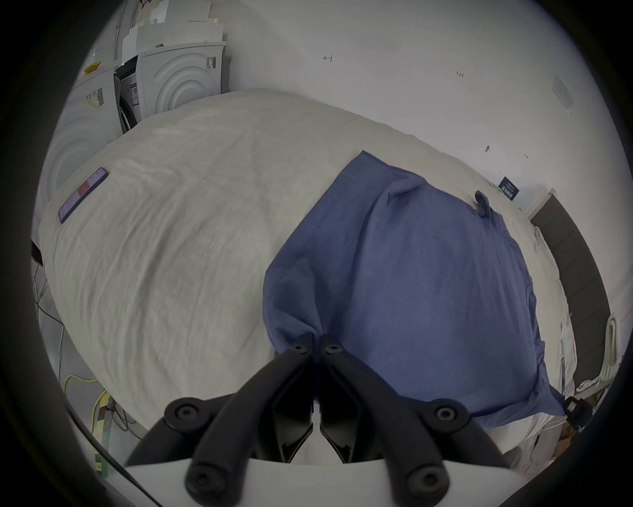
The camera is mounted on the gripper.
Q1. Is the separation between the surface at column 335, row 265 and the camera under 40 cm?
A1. Yes.

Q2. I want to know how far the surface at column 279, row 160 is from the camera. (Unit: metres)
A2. 0.295

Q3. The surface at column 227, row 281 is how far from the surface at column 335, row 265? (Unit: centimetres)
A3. 11.1

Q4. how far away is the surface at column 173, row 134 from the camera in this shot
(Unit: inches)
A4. 12.3

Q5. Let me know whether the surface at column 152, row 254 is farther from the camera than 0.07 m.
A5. Yes.

